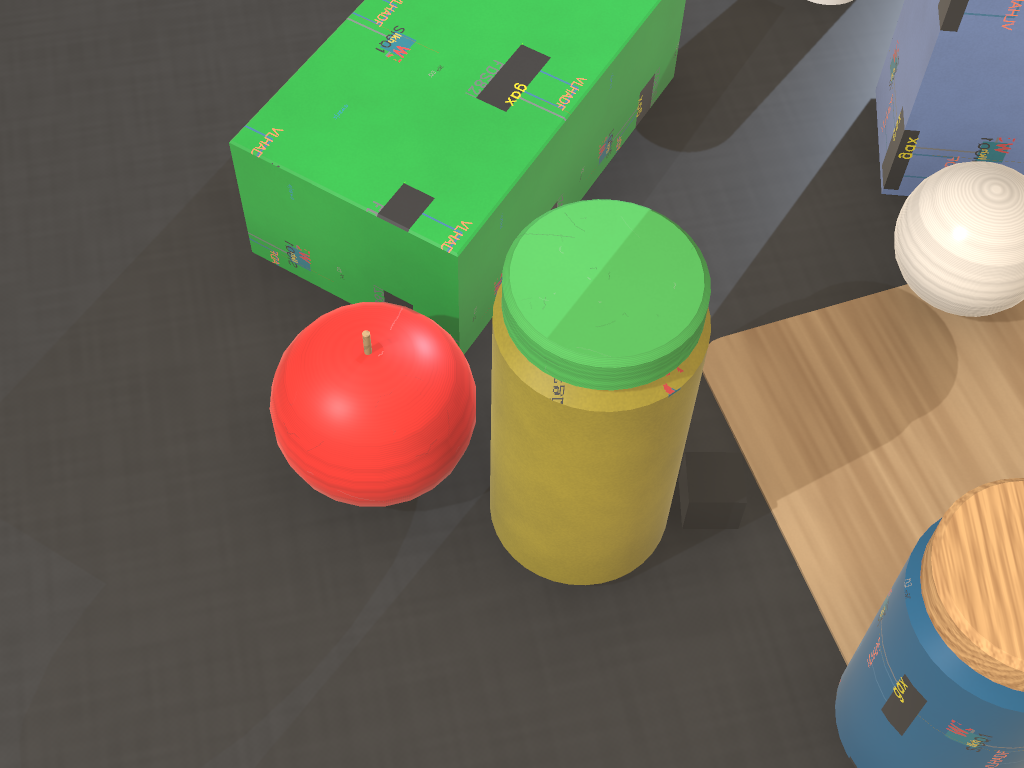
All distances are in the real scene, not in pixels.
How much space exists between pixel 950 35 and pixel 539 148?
14.9 centimetres

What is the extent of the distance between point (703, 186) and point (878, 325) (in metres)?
0.09

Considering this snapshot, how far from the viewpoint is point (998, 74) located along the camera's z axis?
527mm

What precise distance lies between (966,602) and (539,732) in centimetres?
15.6

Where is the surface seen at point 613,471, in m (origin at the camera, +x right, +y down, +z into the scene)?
(0.029, 0.025, 0.424)

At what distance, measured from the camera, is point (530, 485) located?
443 mm

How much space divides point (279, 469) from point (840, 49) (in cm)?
30.6

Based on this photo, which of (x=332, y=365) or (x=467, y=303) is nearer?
(x=332, y=365)

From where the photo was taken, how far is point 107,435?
52.3 cm

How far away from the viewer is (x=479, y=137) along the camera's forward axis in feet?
1.70

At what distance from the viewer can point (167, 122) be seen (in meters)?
0.60

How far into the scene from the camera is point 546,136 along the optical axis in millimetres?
518

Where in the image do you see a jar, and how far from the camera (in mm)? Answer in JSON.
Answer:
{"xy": [593, 386], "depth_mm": 389}

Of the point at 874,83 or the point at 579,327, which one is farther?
the point at 874,83

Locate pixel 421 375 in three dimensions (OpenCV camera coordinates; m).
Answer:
(-0.029, -0.003, 0.468)

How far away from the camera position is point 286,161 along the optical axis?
0.51 meters

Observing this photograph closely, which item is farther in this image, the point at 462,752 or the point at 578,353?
the point at 462,752

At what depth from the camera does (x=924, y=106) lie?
0.54 meters
